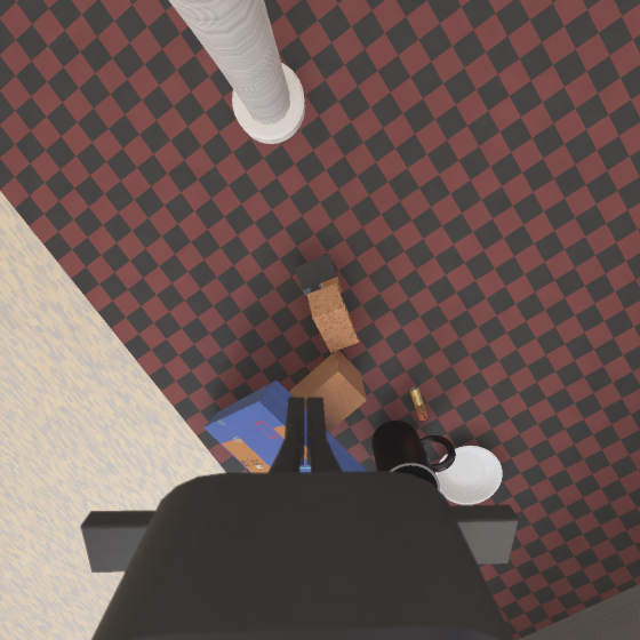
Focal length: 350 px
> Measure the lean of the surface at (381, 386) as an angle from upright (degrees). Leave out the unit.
90
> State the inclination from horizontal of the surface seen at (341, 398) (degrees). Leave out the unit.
0
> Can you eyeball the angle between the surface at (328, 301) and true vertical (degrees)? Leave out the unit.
35
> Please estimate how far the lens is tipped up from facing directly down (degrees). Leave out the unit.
12
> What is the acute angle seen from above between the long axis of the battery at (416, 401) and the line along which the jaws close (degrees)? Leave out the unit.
70
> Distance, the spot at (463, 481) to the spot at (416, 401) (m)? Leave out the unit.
0.16
